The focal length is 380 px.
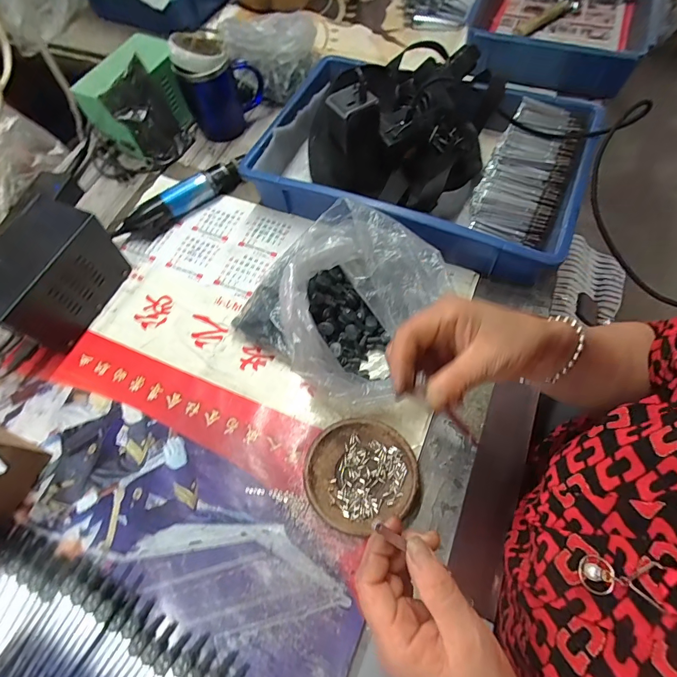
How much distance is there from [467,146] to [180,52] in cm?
42.5

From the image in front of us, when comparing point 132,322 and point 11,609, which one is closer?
point 11,609

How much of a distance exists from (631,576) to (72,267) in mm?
597

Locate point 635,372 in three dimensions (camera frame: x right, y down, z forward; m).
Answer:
(0.273, 0.031, 0.351)

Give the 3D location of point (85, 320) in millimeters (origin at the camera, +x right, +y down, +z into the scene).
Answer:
(-332, -23, 501)

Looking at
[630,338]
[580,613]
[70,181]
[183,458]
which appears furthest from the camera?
[70,181]

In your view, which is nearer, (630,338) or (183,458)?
(630,338)

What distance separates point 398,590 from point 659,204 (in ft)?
5.664

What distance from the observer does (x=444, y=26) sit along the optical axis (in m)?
0.750

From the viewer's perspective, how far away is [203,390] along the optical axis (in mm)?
465

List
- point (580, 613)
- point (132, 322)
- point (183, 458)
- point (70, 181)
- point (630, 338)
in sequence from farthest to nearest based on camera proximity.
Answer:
1. point (70, 181)
2. point (132, 322)
3. point (183, 458)
4. point (630, 338)
5. point (580, 613)

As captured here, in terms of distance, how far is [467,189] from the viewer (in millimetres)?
532

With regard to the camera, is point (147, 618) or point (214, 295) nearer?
point (147, 618)

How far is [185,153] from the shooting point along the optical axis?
0.644 metres

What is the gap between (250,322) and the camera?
462 mm

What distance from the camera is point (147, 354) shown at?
491 millimetres

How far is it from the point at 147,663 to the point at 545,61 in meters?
0.937

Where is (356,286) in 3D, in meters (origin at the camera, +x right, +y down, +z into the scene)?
(0.022, -0.061, 0.452)

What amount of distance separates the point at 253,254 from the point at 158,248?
145 millimetres

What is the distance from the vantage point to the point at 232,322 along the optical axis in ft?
1.582

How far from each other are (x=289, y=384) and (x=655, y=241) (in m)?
1.650

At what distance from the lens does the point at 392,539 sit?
0.245 metres

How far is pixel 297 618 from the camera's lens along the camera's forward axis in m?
0.358
